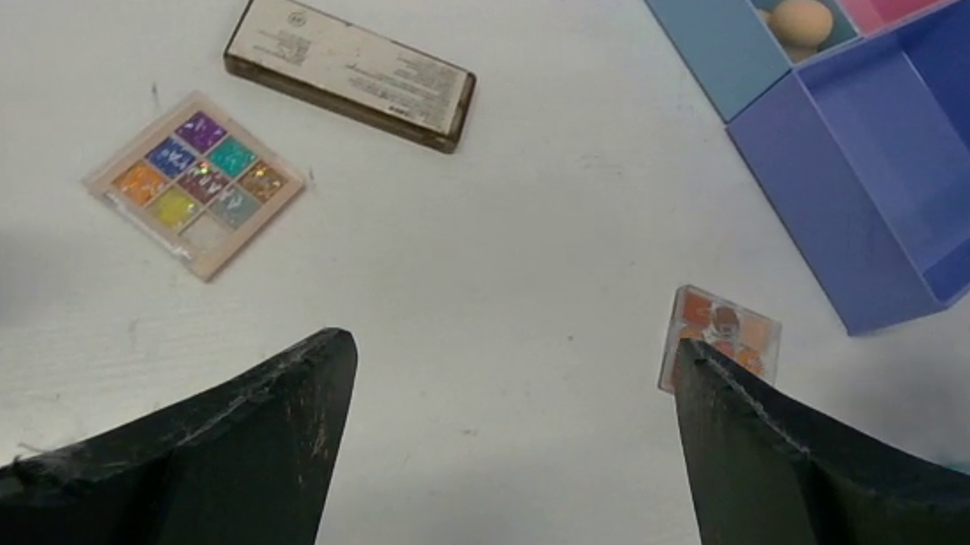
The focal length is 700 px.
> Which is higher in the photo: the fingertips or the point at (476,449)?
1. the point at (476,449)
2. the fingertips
2
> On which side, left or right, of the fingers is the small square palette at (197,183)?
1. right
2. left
2
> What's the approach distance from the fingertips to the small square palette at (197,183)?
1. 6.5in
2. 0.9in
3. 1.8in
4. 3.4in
1
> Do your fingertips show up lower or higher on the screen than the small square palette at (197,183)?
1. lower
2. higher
1
